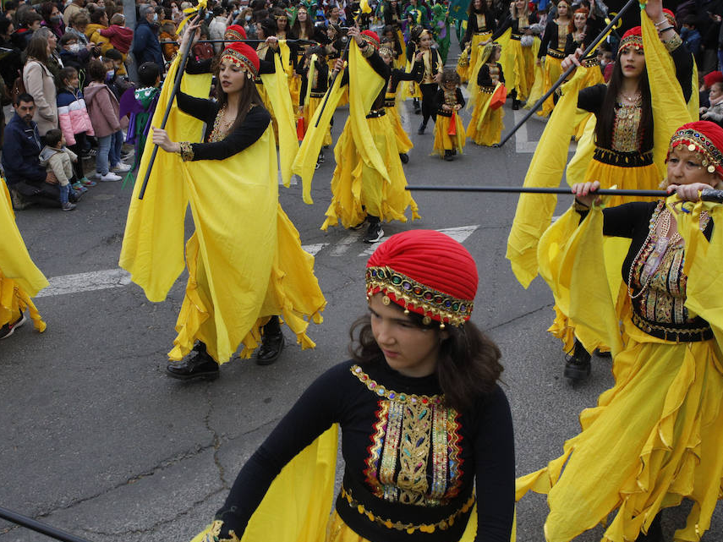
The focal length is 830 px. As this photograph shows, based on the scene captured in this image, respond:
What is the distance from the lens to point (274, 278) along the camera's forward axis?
537 cm

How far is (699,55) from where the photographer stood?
15.4 metres

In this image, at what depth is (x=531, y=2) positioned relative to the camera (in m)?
21.4

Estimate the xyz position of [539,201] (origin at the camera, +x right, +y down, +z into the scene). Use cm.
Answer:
(106, -42, 508)

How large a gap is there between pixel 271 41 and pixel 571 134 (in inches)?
115

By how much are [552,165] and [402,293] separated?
11.2 feet

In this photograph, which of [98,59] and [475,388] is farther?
[98,59]

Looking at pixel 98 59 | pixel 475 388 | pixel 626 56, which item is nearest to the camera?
pixel 475 388

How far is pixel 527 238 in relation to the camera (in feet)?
17.0

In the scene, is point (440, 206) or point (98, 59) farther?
point (98, 59)

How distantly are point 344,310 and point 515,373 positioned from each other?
1579 millimetres

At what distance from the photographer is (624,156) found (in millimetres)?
5364

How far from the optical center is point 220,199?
5028 mm

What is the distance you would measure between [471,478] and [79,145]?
9513 mm

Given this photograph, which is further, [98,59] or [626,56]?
[98,59]

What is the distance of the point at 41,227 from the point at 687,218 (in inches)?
285

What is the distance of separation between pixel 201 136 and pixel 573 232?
271 centimetres

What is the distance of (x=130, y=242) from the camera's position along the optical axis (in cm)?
519

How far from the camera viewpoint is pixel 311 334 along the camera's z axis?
606 centimetres

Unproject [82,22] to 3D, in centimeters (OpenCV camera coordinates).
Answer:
(-435, -388, 1252)

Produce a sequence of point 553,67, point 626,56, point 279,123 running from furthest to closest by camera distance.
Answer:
1. point 553,67
2. point 279,123
3. point 626,56

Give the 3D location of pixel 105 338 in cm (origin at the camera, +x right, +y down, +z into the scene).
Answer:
(-186, 49, 594)

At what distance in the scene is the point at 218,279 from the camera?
197 inches
